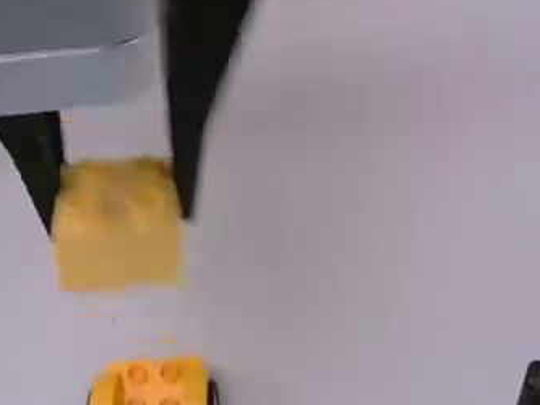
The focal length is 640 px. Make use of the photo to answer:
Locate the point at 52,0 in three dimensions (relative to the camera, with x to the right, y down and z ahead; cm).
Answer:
(-2.8, -2.6, 7.9)

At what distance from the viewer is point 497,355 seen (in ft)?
1.075

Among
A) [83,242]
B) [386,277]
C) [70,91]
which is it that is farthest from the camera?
[386,277]

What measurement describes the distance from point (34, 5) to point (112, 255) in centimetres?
9.6

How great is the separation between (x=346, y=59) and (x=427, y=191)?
0.107 m

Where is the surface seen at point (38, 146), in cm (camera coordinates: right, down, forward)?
(-5.8, -1.4, 15.5)

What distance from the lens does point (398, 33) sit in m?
0.426

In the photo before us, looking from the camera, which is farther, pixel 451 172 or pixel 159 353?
pixel 451 172

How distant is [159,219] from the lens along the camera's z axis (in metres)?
0.166

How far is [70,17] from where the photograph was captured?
3.18 inches

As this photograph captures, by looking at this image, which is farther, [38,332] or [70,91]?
[38,332]

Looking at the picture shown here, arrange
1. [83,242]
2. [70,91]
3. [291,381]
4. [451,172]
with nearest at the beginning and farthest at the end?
[70,91] < [83,242] < [291,381] < [451,172]

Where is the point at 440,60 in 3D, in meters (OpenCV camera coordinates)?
(0.108, -0.091, 0.414)

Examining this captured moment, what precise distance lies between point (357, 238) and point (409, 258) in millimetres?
29

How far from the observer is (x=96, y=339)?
1.108 feet

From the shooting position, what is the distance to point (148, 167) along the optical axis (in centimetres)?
17.5

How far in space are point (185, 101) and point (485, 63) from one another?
0.306 metres

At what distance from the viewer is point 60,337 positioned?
1.112ft

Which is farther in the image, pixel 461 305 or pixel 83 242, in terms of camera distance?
pixel 461 305

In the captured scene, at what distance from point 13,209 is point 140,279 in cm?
23.7

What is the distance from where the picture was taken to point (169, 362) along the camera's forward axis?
31.0 centimetres

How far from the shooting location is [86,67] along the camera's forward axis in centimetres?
8.7

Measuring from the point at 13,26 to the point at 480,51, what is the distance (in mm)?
382
